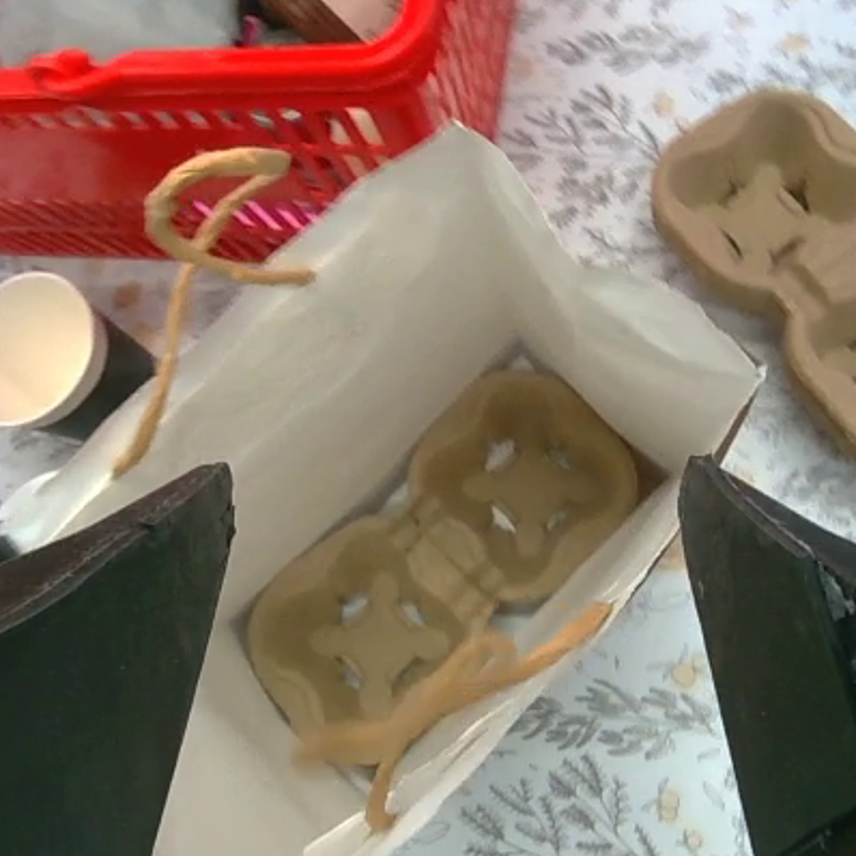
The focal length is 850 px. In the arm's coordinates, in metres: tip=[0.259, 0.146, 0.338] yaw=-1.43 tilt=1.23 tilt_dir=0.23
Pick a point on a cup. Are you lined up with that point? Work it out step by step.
Cup: at (39, 362)
Where the gripper would land if lowered vertically: (605, 615)
Offset right in the picture ≈ -0.291 m
Offset up in the picture ≈ 0.129 m
Picture right, in the arm's axes = (cos(yaw), sin(yaw)) = (cos(-1.43), sin(-1.43)) = (0.140, -0.990)
Picture up, in the arm's axes = (-sin(yaw), cos(yaw)) = (0.990, 0.140)
Move = offset right × picture right + offset up × picture up = -0.291 × (0.140, -0.990) + 0.129 × (0.990, 0.140) = (0.087, 0.306) m
Target = tip + move = (0.259, 0.146) + (0.087, 0.306) = (0.346, 0.452) m
Length of the move = √(0.087² + 0.306²) = 0.318 m
Lined up (within 0.02 m)? 0.318 ≥ 0.02, so no
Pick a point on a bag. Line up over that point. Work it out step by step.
Bag: at (426, 229)
Where the gripper would land if lowered vertically: (605, 615)
Offset right in the picture ≈ -0.037 m
Offset up in the picture ≈ 0.114 m
Picture right, in the arm's axes = (cos(yaw), sin(yaw)) = (cos(-1.43), sin(-1.43)) = (0.140, -0.990)
Picture up, in the arm's axes = (-sin(yaw), cos(yaw)) = (0.990, 0.140)
Move = offset right × picture right + offset up × picture up = -0.037 × (0.140, -0.990) + 0.114 × (0.990, 0.140) = (0.108, 0.053) m
Target = tip + move = (0.259, 0.146) + (0.108, 0.053) = (0.367, 0.199) m
Length of the move = √(0.108² + 0.053²) = 0.120 m
Lined up before the move (within 0.02 m)? 0.120 ≥ 0.02, so no
